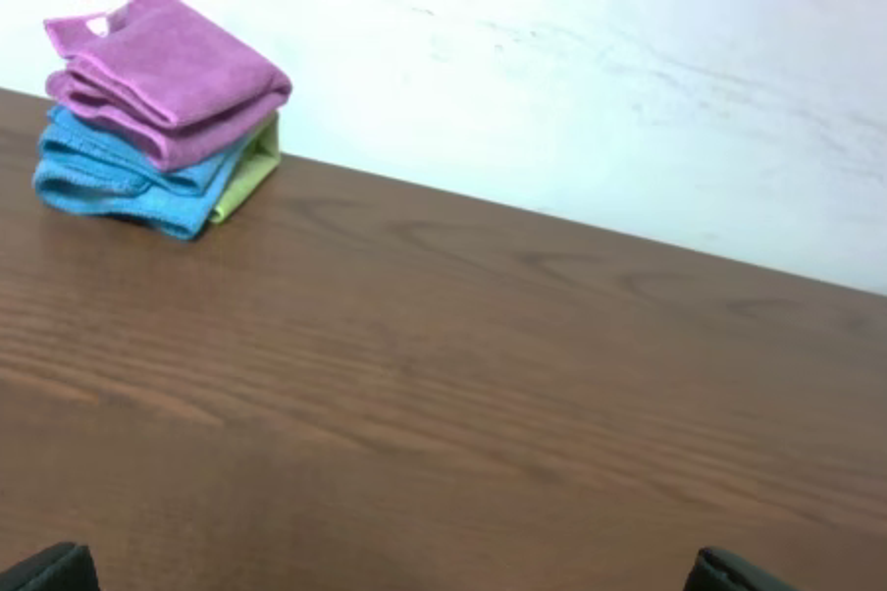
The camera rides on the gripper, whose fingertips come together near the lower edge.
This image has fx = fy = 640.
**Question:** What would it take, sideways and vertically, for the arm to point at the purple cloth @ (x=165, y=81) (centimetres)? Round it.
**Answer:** left 14 centimeters, then up 5 centimeters

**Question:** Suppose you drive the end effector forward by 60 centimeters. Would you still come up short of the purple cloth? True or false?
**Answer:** false

